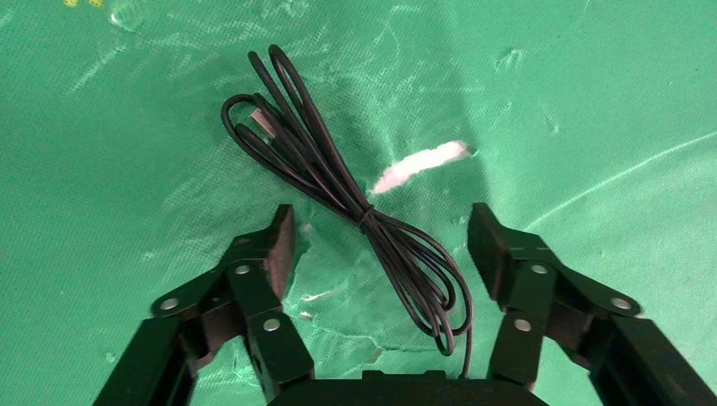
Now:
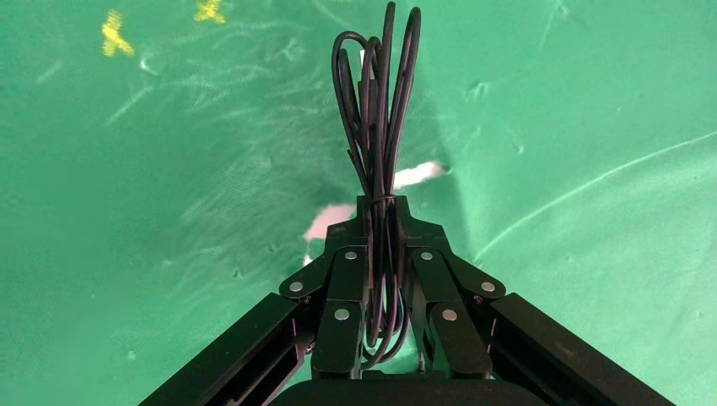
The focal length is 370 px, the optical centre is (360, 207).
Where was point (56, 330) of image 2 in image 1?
[20, 331]
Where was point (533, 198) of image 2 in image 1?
[567, 185]
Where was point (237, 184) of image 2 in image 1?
[229, 165]
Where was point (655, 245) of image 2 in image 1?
[698, 240]
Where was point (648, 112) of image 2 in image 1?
[703, 88]
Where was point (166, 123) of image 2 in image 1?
[144, 91]
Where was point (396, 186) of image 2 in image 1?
[414, 169]
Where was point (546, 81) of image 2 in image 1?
[589, 49]
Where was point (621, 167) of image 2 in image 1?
[668, 152]
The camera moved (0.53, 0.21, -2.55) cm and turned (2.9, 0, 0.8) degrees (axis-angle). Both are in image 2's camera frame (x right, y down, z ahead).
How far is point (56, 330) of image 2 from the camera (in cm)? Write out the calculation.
Match in image 1: (20, 331)
Lens distortion: small
Corrected for the turn = (20, 331) rotated by (-2.9, 0, -0.8) degrees = (16, 357)
Shift in x = 16 − 56 = -40 px
Pixels from centre = 16 − 360 = -344 px
Depth = (focal length × move right − pixels from centre × move ahead) / shift = (370 × 0.53 − (-344) × (-2.55)) / (-40) = (196.1 − 877.2) / (-40) = -681.1 / (-40) = 17.0 cm
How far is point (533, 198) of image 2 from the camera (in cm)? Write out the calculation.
Match in image 1: (567, 185)
Lens distortion: small
Corrected for the turn = (567, 185) rotated by (-2.9, 0, -0.8) degrees = (566, 201)
Shift in x = 566 − 533 = 33 px
Pixels from centre = 566 − 360 = 206 px
Depth = (focal length × move right − pixels from centre × move ahead) / shift = (370 × 0.53 − 206 × (-2.55)) / 33 = (196.1 − (-525.3)) / 33 = 721.4 / 33 = 21.9 cm
